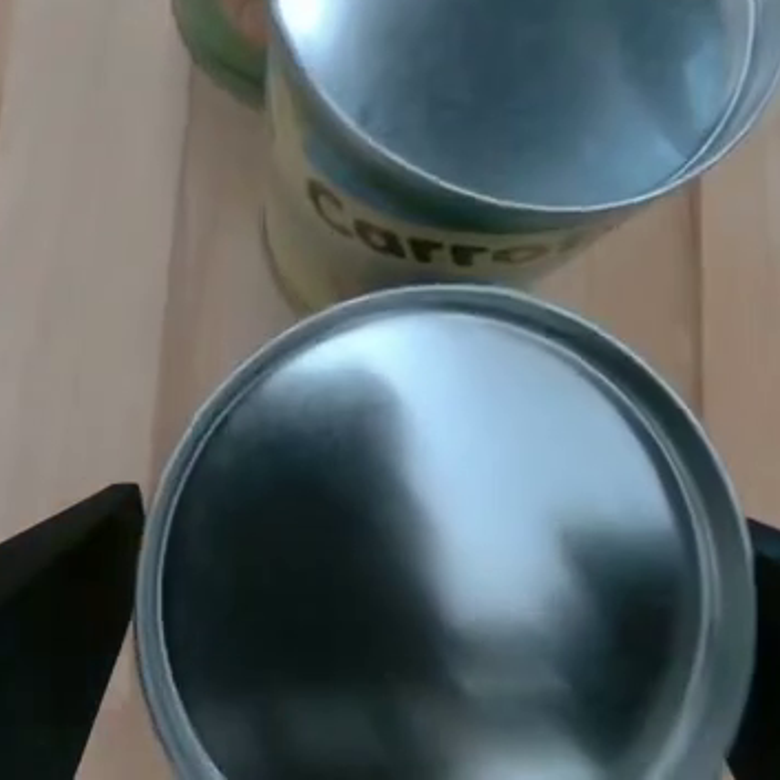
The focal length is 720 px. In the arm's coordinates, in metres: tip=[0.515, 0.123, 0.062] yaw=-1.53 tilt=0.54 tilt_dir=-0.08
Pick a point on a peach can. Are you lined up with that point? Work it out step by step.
Peach can: at (443, 582)
Where the gripper would land: (398, 510)
Error right in the picture ≈ -0.001 m
Error up in the picture ≈ -0.008 m
Picture right, in the arm's axes = (cos(yaw), sin(yaw)) = (cos(-1.53), sin(-1.53)) = (0.041, -0.999)
Picture up, in the arm's axes = (-sin(yaw), cos(yaw)) = (0.999, 0.041)
Move = error right * picture right + error up * picture up = -0.001 * (0.041, -0.999) + (-0.008) * (0.999, 0.041) = (-0.008, 0.001) m
Target = tip + move = (0.515, 0.123) + (-0.008, 0.001) = (0.507, 0.124) m
Length of the move = sqrt((-0.008)^2 + 0.001^2) = 0.008 m
Lined up (within 0.02 m)? 0.008 < 0.02, so yes
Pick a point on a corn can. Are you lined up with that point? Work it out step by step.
Corn can: at (511, 118)
Where the gripper would land: (398, 510)
Error right in the picture ≈ 0.010 m
Error up in the picture ≈ 0.047 m
Picture right, in the arm's axes = (cos(yaw), sin(yaw)) = (cos(-1.53), sin(-1.53)) = (0.041, -0.999)
Picture up, in the arm's axes = (-sin(yaw), cos(yaw)) = (0.999, 0.041)
Move = error right * picture right + error up * picture up = 0.010 * (0.041, -0.999) + 0.047 * (0.999, 0.041) = (0.047, -0.008) m
Target = tip + move = (0.515, 0.123) + (0.047, -0.008) = (0.562, 0.115) m
Length of the move = sqrt(0.047^2 + (-0.008)^2) = 0.048 m
Lined up (within 0.02 m)? 0.048 >= 0.02, so no
